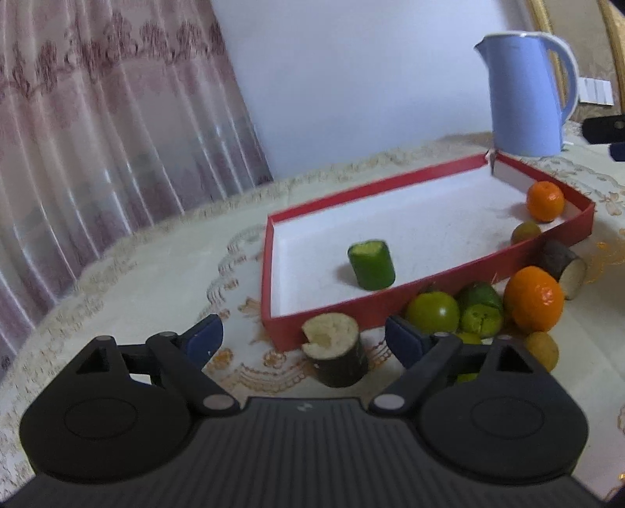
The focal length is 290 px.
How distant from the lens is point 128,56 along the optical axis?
670 millimetres

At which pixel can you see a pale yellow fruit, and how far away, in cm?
(540, 349), 11.0 cm

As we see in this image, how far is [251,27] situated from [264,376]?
4.289ft

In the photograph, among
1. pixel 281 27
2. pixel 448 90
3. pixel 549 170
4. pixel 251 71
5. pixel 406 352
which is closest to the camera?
pixel 406 352

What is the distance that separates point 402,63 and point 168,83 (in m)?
0.856

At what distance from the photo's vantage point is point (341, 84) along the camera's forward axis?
100.5 cm

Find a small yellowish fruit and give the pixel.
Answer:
(525, 232)

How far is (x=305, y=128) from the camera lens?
1.160m

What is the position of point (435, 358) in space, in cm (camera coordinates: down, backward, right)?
(3.4, -7.9, 4.0)

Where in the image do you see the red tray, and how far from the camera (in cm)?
(390,307), 18.1 cm

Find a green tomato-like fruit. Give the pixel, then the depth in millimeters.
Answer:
(431, 312), 156 millimeters

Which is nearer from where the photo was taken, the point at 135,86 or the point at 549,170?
the point at 549,170

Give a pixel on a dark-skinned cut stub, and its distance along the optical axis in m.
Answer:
[335, 353], 0.147 m

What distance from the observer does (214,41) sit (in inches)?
40.52

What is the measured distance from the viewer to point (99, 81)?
0.662 m

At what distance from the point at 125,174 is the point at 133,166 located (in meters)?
0.049

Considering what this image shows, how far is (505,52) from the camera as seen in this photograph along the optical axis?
32.4 cm

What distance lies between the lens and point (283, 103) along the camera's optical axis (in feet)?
3.709

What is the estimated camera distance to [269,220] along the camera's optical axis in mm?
336

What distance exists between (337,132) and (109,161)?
2.826 feet

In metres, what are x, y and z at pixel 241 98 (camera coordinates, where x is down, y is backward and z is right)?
(-0.670, -1.168, -0.287)

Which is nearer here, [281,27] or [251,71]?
[281,27]
